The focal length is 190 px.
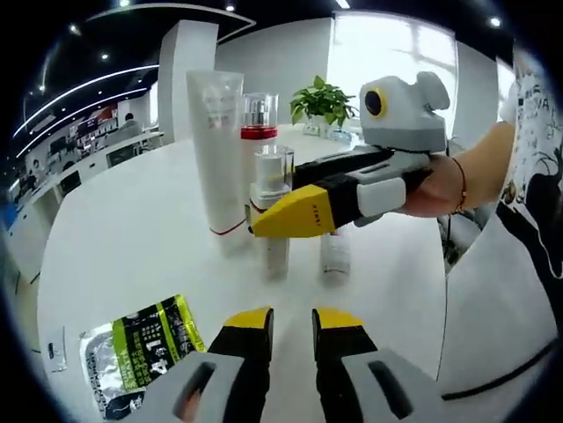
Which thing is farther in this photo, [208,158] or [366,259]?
[366,259]

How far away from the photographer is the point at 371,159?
0.15 m

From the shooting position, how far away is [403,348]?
0.11 meters

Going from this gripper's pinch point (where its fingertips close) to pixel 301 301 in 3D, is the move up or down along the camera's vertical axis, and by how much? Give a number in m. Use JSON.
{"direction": "down", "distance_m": 0.022}

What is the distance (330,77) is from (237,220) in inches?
99.75

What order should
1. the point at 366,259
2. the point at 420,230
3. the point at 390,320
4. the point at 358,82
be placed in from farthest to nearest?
the point at 358,82, the point at 420,230, the point at 366,259, the point at 390,320

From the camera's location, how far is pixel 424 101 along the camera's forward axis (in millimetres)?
93

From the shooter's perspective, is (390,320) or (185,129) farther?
(185,129)

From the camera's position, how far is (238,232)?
0.649 feet

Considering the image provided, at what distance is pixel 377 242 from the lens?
0.770 feet

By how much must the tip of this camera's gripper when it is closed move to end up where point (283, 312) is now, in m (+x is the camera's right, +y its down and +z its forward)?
(-0.003, 0.028, 0.026)

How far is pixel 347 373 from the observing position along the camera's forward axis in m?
0.05

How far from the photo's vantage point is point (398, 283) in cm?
17.7

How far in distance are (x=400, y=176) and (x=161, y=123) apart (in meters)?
3.08

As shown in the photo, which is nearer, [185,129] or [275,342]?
[275,342]

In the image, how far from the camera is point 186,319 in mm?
129

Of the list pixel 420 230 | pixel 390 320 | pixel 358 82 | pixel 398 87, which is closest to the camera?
pixel 398 87

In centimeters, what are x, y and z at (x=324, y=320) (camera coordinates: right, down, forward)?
(1.8, 5.1, 8.7)

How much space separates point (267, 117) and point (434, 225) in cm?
34.5

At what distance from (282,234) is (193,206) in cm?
23.2

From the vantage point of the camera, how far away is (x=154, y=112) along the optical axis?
2955mm

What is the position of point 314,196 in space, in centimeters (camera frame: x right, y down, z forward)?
(1.4, -1.5, 10.6)

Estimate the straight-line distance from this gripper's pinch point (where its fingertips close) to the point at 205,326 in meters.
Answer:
0.08

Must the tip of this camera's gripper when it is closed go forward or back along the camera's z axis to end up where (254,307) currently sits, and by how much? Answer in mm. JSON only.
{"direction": "forward", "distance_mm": 27}

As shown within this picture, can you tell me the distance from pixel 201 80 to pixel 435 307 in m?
0.31

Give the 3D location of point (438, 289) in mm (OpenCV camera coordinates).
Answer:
(184, 82, 164)

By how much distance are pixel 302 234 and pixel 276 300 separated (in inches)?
3.17
